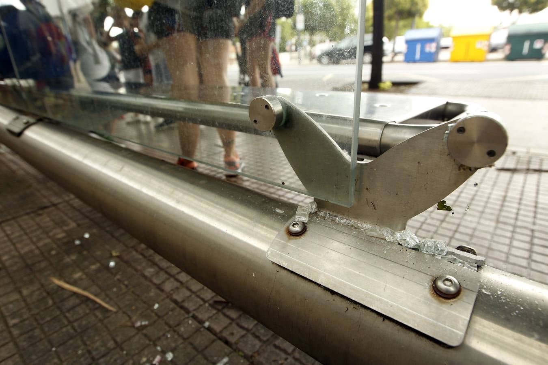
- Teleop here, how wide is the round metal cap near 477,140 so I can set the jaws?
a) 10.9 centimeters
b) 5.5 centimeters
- b)
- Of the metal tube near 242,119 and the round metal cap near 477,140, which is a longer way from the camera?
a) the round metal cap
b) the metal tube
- b)
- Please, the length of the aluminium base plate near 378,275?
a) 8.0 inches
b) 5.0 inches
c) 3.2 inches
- a)
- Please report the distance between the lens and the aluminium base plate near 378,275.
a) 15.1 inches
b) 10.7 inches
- a)
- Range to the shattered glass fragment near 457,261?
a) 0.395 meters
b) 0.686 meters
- a)
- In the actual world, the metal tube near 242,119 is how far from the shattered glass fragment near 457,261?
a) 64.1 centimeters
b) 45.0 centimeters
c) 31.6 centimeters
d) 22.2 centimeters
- c)
